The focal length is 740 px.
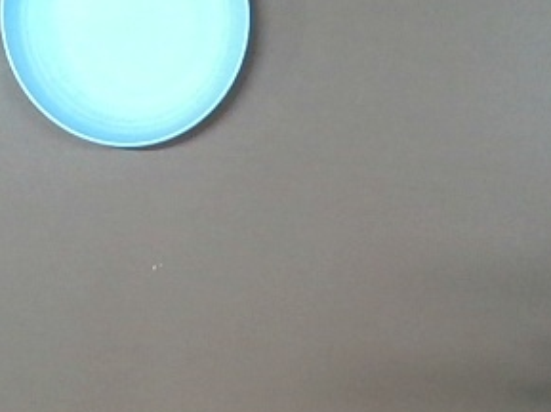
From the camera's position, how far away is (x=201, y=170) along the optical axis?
629mm

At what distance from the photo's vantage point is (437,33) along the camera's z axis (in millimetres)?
621

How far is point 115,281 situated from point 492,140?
34.0 centimetres

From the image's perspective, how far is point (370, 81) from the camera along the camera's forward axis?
623mm

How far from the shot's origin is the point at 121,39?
0.613 meters

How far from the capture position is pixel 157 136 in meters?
0.610

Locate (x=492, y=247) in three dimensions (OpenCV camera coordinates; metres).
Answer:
(0.184, 0.036, 0.635)

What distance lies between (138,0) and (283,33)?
11.9cm

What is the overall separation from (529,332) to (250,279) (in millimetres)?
246

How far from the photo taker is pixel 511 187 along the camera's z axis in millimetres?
631

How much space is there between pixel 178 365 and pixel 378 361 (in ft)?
0.580

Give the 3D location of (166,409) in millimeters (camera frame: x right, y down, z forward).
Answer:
(-98, 182, 646)

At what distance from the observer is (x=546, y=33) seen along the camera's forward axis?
2.037ft

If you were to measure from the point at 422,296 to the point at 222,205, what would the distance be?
189 mm

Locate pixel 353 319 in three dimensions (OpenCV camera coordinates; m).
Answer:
(0.068, 0.099, 0.640)

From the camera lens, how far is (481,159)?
0.629 metres

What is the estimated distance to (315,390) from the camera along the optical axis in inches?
25.39

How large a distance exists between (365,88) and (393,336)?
21.2 centimetres
